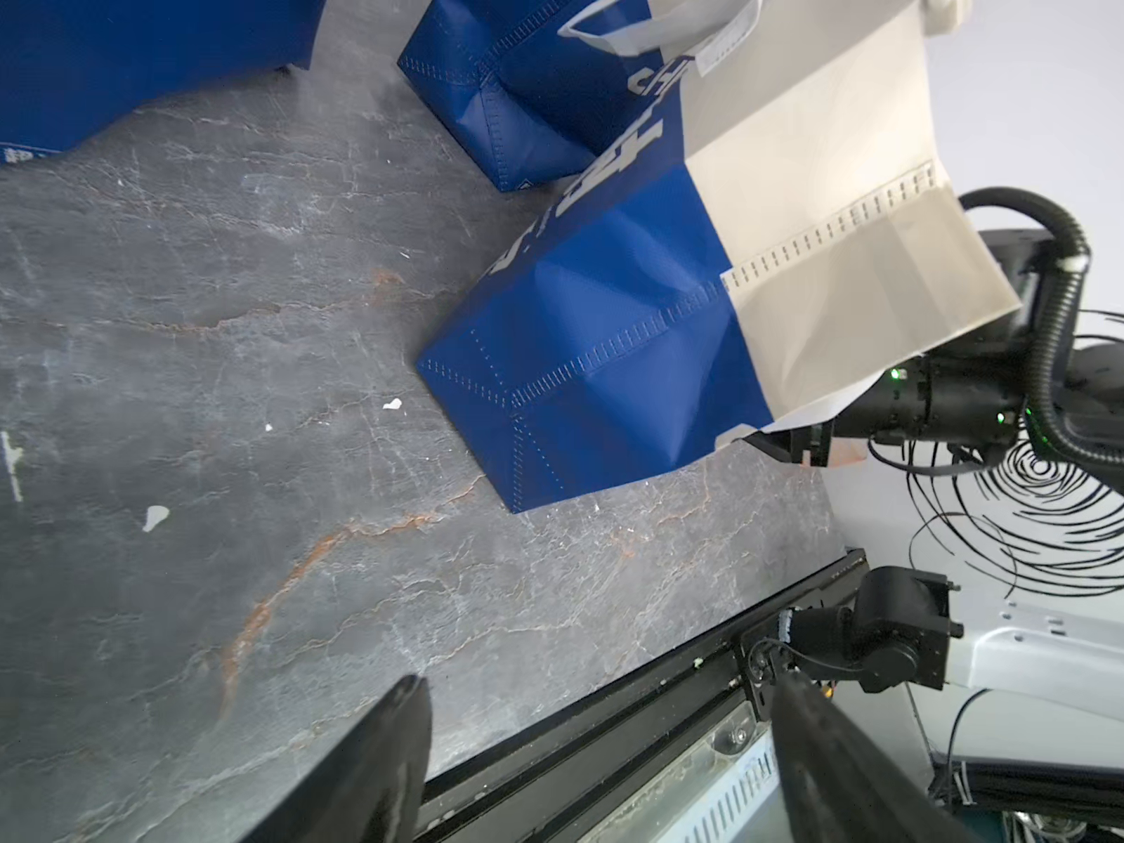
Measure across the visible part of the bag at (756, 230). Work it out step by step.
True span ≈ 26.4 cm
Edge pixels: (447, 413), (931, 127)
Span in the image = √((931 - 447)² + (413 - 127)²) = 562 px
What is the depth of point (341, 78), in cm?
33.0
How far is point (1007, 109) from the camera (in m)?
0.619
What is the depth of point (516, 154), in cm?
39.3
